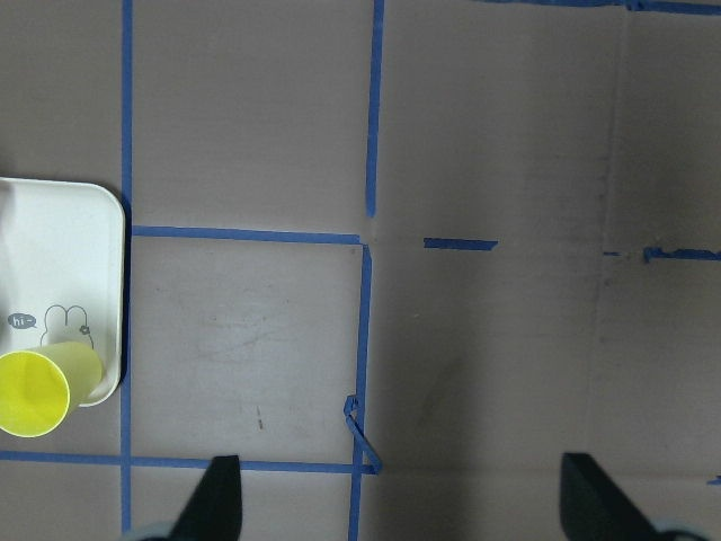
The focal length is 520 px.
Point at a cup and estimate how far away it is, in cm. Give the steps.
Pixel: (46, 380)
Endpoints: (51, 344), (51, 429)
Span in pixels = 429 - 344 = 85 px
Physical span ≈ 7.5 cm
Depth = focal length * physical span / span in pixels = 520 * 7.5 / 85 = 45.9 cm
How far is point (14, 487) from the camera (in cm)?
54.1
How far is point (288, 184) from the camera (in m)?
0.52
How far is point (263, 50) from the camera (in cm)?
50.2
